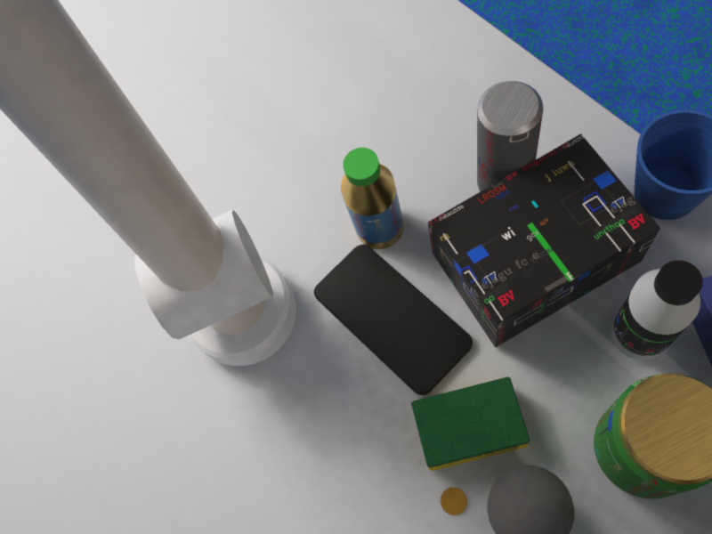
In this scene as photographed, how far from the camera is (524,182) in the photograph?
2.044 feet

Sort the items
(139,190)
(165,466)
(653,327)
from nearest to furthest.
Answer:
(139,190), (653,327), (165,466)

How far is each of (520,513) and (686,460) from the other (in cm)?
12.5

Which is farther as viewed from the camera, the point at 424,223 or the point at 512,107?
the point at 424,223

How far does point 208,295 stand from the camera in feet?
1.853

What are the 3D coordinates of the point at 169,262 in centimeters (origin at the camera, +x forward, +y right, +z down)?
(52.3, -13.6, -0.3)

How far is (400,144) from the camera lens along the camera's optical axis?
742 millimetres

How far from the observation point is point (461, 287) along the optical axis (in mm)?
645

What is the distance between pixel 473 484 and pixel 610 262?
220 mm

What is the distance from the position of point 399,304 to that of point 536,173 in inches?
6.72

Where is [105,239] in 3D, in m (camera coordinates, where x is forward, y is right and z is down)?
(0.756, -0.263, -0.029)

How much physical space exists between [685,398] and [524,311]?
0.140 meters

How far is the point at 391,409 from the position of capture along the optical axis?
0.644 m

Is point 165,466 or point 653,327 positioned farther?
point 165,466

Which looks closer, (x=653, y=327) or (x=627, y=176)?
(x=653, y=327)

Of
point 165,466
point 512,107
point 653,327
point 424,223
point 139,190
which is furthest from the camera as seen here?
point 424,223

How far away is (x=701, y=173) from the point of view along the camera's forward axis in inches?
25.89

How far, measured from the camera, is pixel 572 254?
0.592 m

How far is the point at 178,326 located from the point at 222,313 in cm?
3.6

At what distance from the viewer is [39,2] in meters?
0.354

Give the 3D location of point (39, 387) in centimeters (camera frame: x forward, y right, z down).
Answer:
(70.6, -31.1, 11.8)

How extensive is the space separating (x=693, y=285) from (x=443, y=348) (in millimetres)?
222

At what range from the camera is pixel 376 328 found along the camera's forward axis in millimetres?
665
